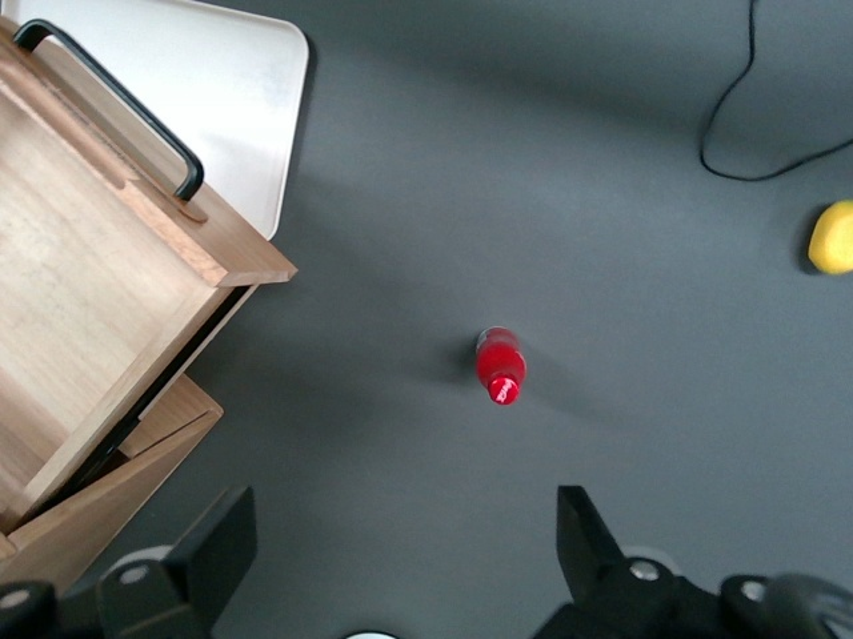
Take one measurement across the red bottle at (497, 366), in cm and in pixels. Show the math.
Physical span: about 4.9 cm
Edge pixels: (476, 366), (525, 366)
Span in the image = 525 - 476 = 49 px
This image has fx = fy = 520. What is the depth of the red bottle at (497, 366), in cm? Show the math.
Depth = focal length * physical span / span in the image = 520 * 4.9 / 49 = 52.0 cm
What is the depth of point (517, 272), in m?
0.627
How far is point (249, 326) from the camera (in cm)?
66.6
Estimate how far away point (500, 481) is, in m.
0.674
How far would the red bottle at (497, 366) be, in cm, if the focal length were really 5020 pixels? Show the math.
Depth = focal length * physical span / span in the image = 5020 * 4.9 / 49 = 502.0 cm
